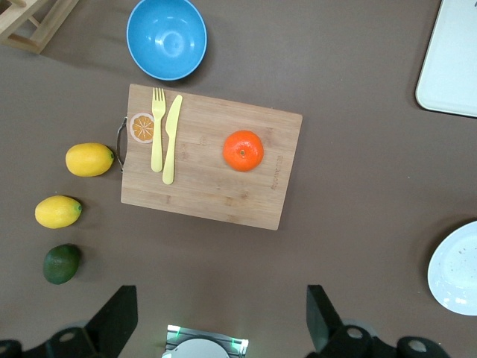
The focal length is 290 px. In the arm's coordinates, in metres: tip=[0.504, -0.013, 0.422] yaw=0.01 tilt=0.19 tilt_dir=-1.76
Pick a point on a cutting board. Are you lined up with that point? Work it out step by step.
Cutting board: at (207, 189)
Where the gripper would land: (242, 161)
Gap right in the image ≈ -0.073 m
Gap up in the image ≈ -0.068 m
Image right, in the arm's axes = (cos(yaw), sin(yaw)) = (cos(0.01), sin(0.01)) = (1.000, 0.010)
Image up, in the arm's axes = (-sin(yaw), cos(yaw)) = (-0.010, 1.000)
Move = gap right × image right + gap up × image up = -0.073 × (1.000, 0.010) + (-0.068) × (-0.010, 1.000) = (-0.072, -0.069) m
New position = tip + move = (0.504, -0.013) + (-0.072, -0.069) = (0.432, -0.082) m
Distance to move = √((-0.072)² + (-0.069)²) = 0.100 m
Lined up (within 0.02 m)? 0.100 ≥ 0.02, so no
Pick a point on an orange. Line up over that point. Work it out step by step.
Orange: at (242, 151)
Where the gripper would land: (242, 161)
Gap right in the image ≈ 0.000 m
Gap up in the image ≈ 0.018 m
Image right, in the arm's axes = (cos(yaw), sin(yaw)) = (cos(0.01), sin(0.01)) = (1.000, 0.010)
Image up, in the arm's axes = (-sin(yaw), cos(yaw)) = (-0.010, 1.000)
Move = gap right × image right + gap up × image up = 0.000 × (1.000, 0.010) + 0.018 × (-0.010, 1.000) = (0.000, 0.018) m
New position = tip + move = (0.504, -0.013) + (0.000, 0.018) = (0.504, 0.005) m
Distance to move = √(0.000² + 0.018²) = 0.018 m
Lined up before moving (within 0.02 m)? 0.018 < 0.02, so yes
